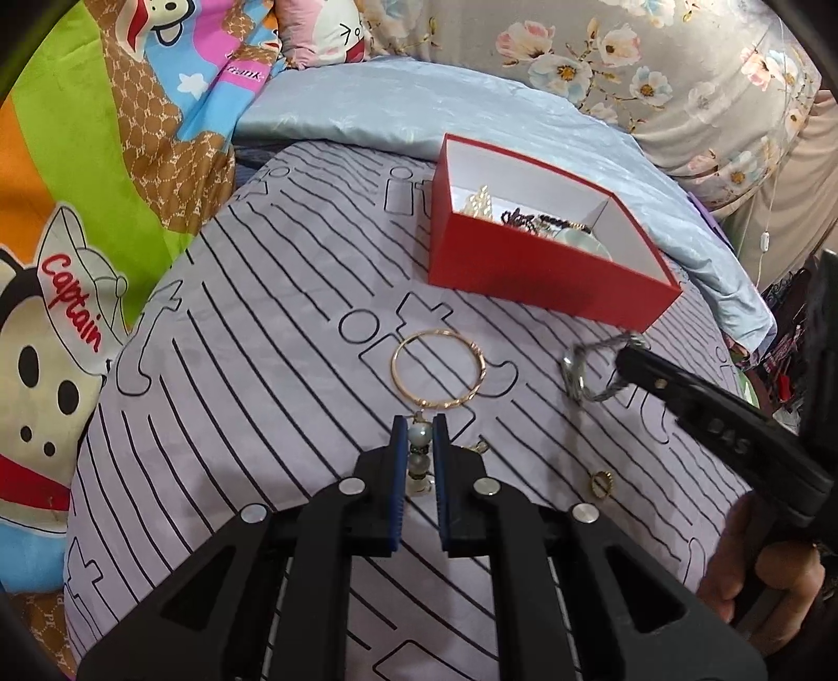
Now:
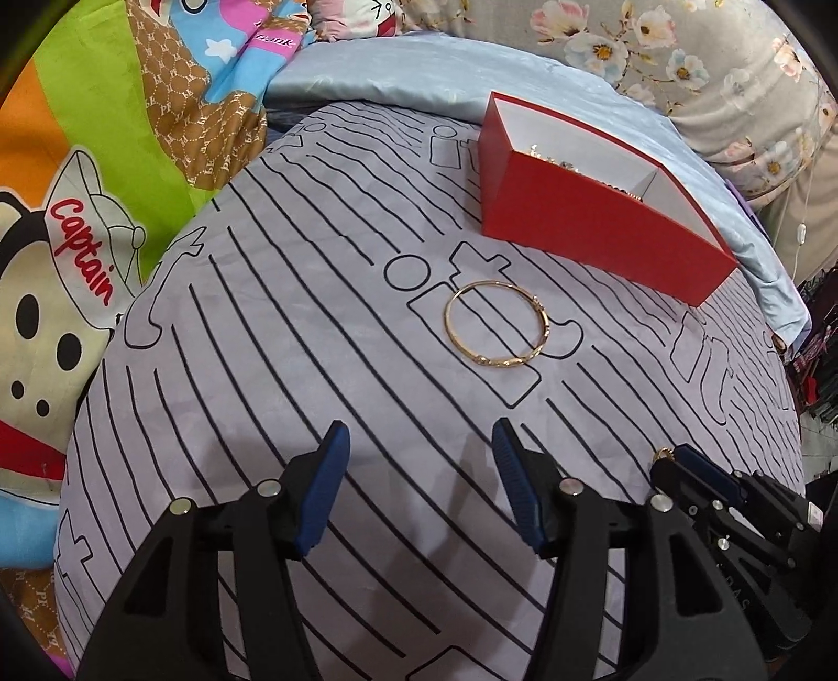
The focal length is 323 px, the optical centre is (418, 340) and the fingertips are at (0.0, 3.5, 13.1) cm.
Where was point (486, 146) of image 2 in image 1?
[436, 192]
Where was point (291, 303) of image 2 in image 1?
[260, 357]
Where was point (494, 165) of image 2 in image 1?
[440, 215]
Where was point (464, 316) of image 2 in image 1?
[408, 364]
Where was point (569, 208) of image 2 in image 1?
[505, 258]
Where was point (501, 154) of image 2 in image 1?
[445, 208]
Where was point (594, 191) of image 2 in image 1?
[529, 242]
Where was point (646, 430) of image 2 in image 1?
[580, 456]
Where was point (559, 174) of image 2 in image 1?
[496, 229]
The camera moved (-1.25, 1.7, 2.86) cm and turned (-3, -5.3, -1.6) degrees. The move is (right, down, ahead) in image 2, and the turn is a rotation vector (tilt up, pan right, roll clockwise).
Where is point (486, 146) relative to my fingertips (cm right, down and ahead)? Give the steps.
Same point in image 1: (436, 192)
Lens distortion: too large to triangulate
Depth by eye ~ 24.0 cm
Right of the camera ~ 5.9 cm
Down from the camera ~ -17.0 cm
Offset = (right, down, depth) - fingertips = (5.9, -17.0, 24.0) - (0.0, 3.5, 13.1) = (5.9, -20.5, 10.9) cm
Between the fingers? no
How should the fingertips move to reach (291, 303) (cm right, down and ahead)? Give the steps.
Same point in image 1: (260, 357)
Lens distortion: too large to triangulate
Depth by eye ~ 15.3 cm
Right of the camera ~ -6.4 cm
Down from the camera ~ -1.9 cm
Offset = (right, down, depth) - fingertips = (-6.4, -1.9, 15.3) - (0.0, 3.5, 13.1) = (-6.4, -5.4, 2.2) cm
Between the fingers? no
